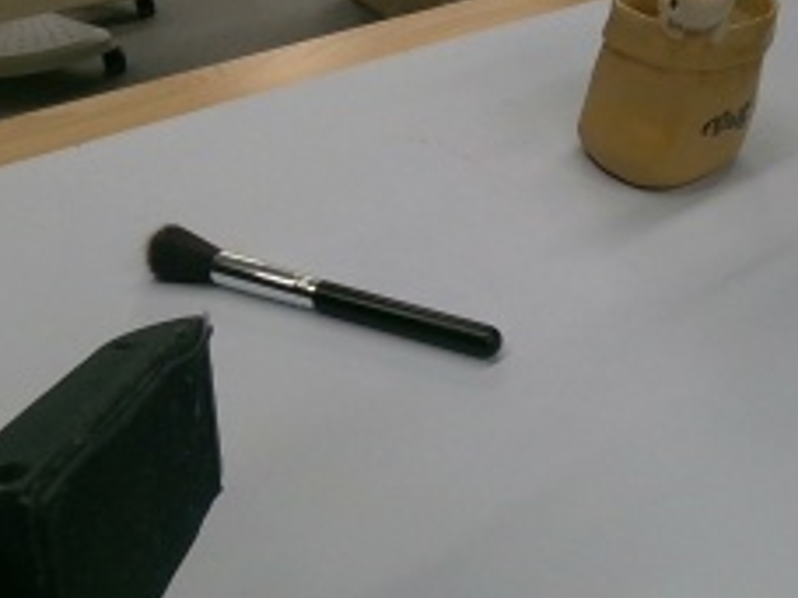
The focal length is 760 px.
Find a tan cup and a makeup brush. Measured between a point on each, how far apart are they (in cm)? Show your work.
Tan cup: at (670, 96), depth: about 33.2 cm
Makeup brush: at (187, 260), depth: about 30.4 cm
Difference across the image: about 21.5 cm
Depth difference = 33.2 - 30.4 = 2.8 cm
Distance = sqrt(difference across the image^2 + depth difference^2) = sqrt(21.5^2 + 2.8^2) = 21.7 cm
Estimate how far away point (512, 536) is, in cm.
22.6
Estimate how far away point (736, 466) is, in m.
0.245
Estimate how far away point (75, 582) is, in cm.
6.5
